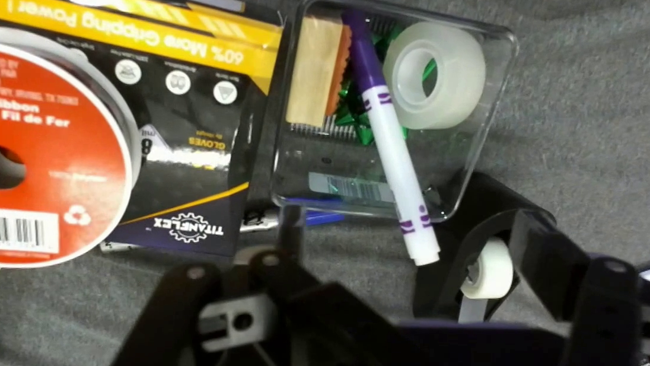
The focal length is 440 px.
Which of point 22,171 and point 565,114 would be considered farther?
point 565,114

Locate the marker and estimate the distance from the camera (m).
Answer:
[397, 153], 0.220 m

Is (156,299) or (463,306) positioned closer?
(156,299)

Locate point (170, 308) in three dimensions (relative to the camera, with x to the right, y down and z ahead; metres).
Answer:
(-0.034, 0.028, 0.097)

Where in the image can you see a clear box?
(491,106)

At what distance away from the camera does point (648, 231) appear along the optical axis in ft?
1.176

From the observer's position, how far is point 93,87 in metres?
0.183

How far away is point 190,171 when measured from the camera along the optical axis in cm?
22.4

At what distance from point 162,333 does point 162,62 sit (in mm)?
143

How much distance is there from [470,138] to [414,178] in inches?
1.41

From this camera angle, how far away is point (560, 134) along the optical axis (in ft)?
1.000

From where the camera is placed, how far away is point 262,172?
301 mm

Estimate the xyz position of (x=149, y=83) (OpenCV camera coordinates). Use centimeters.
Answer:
(-8.0, -4.5, 20.1)

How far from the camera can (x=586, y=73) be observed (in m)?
0.285

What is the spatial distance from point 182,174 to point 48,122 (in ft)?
0.209

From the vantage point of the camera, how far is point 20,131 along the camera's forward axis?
0.175 m

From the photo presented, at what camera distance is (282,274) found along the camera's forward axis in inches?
4.41

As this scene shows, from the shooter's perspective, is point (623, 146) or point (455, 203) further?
point (623, 146)

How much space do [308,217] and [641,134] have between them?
250mm
